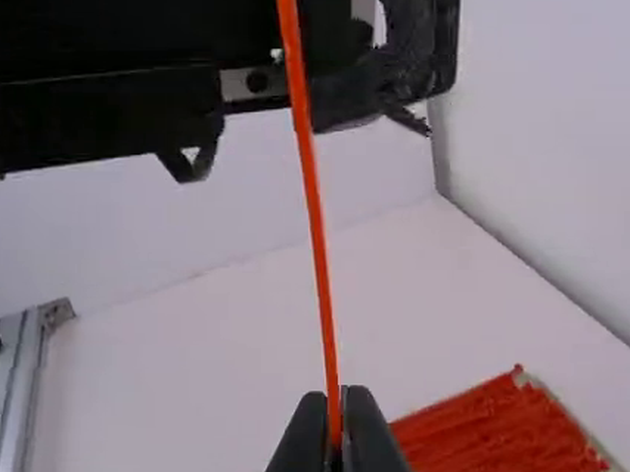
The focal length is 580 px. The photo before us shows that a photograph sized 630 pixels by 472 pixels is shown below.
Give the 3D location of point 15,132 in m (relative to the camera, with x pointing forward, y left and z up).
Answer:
(0.130, 0.067, 0.023)

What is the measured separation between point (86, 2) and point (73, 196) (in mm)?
728

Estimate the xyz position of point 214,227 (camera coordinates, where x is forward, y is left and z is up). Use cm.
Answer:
(88.7, 15.2, 1.3)

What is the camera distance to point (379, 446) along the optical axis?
0.072 m

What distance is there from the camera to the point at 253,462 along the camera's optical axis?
60.5 cm

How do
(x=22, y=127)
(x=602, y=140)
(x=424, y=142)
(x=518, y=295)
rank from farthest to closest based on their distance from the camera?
(x=424, y=142)
(x=518, y=295)
(x=602, y=140)
(x=22, y=127)

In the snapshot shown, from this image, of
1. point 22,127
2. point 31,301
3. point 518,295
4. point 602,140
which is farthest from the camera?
point 31,301

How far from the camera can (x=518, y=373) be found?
627mm

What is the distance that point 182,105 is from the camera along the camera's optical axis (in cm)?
14.0

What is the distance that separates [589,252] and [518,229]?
0.144 meters

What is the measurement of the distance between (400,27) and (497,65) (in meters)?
0.719

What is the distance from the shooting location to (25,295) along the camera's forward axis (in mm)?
841

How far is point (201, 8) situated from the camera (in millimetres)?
137

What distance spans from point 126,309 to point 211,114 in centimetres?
78.6

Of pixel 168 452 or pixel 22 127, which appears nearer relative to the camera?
pixel 22 127

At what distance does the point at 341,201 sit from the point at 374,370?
1.090 ft

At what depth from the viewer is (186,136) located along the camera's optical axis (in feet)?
0.470

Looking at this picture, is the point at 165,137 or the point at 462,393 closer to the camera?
the point at 165,137

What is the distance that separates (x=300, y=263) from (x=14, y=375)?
16.03 inches

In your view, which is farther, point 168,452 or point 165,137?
point 168,452

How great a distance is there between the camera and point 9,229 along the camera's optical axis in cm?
79.4

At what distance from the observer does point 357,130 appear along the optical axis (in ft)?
2.920

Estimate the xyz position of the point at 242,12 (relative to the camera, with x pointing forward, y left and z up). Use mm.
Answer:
(140, 18, 55)
